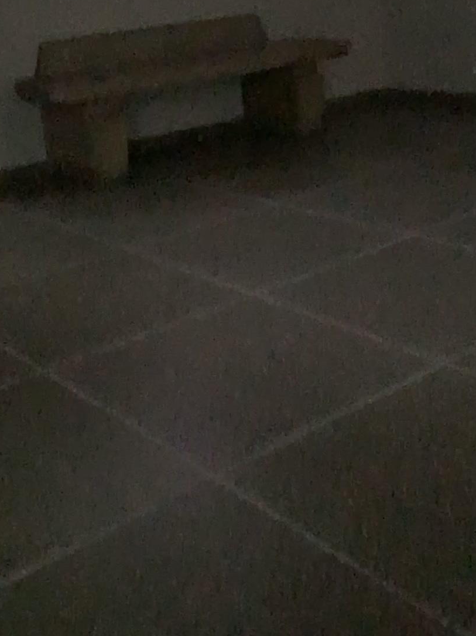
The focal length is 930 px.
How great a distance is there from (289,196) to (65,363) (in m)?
1.55

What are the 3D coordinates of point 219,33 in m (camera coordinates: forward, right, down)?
(4.59, -0.09, -1.42)

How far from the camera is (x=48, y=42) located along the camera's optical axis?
4235mm

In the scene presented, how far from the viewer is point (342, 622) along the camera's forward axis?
141 cm

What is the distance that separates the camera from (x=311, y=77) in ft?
15.5

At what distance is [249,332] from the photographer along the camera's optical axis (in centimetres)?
243

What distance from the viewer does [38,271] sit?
299 centimetres

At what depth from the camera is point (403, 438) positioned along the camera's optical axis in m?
1.90

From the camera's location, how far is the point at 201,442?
6.31 ft

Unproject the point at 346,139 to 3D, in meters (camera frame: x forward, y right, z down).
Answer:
(4.61, 0.54, -0.89)

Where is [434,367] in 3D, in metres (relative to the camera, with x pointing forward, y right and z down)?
(2.18, 0.45, 0.11)

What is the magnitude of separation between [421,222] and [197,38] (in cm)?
191

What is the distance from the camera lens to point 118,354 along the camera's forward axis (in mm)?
2356

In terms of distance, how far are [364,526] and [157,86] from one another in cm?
289

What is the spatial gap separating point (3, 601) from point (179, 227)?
2004 millimetres

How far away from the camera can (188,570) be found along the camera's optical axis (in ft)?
5.06
